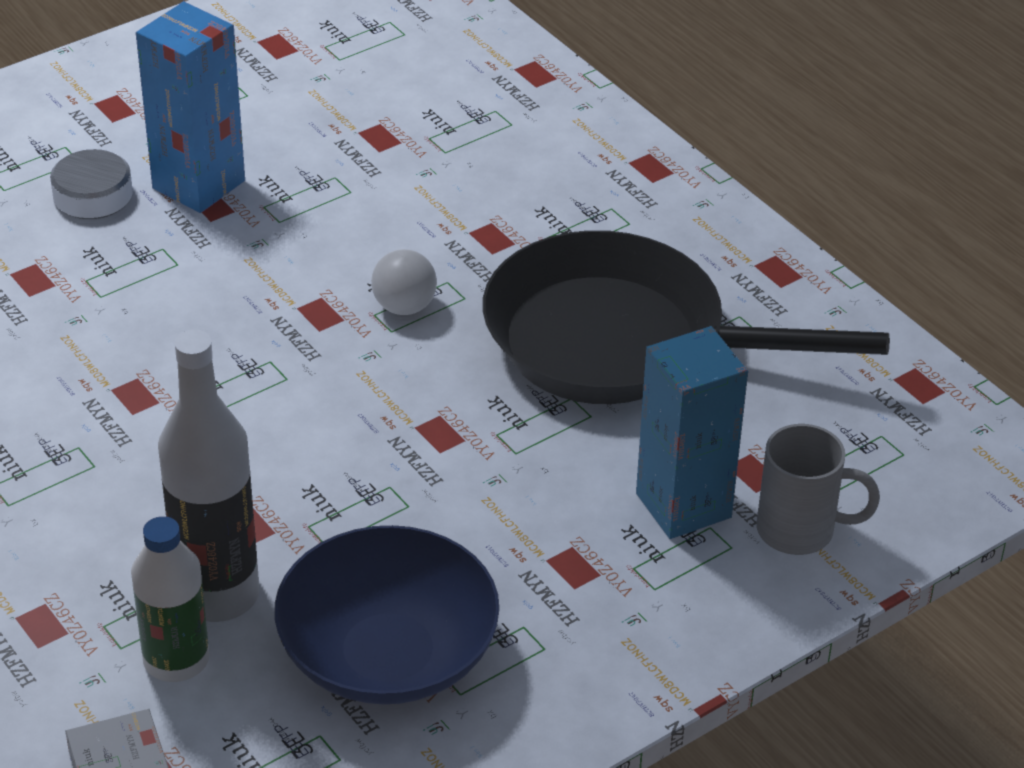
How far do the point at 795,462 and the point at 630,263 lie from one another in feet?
1.161

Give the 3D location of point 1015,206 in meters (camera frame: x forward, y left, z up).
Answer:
(3.997, -0.837, 0.295)

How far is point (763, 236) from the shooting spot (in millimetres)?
2557

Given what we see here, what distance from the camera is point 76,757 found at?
1991 millimetres

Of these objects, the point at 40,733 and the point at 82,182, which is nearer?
the point at 40,733

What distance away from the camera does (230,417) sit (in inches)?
79.76

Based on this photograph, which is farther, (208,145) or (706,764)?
(706,764)

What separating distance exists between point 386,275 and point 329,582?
1.284 feet

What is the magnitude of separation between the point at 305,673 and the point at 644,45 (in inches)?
97.33

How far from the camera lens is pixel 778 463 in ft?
7.298

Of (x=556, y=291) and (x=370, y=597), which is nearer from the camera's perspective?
(x=370, y=597)

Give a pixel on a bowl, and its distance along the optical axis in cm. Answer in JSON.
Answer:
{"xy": [386, 613], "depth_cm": 214.9}

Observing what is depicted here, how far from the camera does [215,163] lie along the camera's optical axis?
2.553 m

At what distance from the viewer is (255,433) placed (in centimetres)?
232.2

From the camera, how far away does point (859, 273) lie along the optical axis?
386.2 centimetres

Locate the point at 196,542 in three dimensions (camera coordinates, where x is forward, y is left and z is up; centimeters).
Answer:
(207.5, 27.2, -13.7)

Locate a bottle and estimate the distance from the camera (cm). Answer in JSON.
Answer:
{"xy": [169, 604], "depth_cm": 202.5}

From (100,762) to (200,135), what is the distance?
0.775m

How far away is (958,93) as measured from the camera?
423.0 cm
